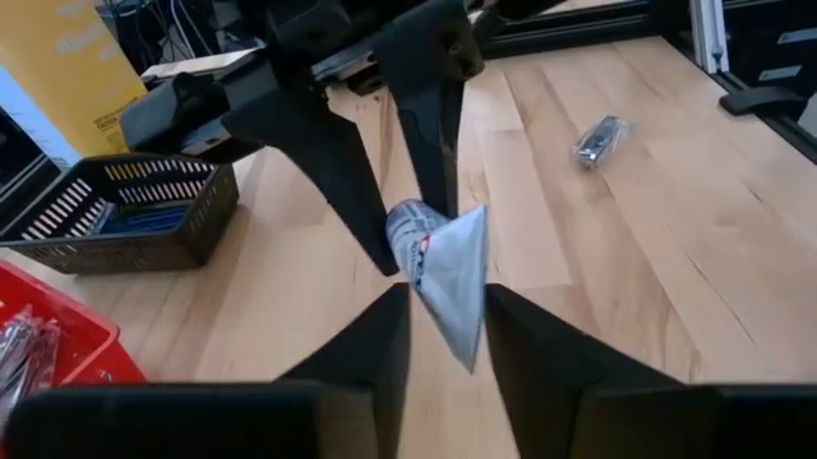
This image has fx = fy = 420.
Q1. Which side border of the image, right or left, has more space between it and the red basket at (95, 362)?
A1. right

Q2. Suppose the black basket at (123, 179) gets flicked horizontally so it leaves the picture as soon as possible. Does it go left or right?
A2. left

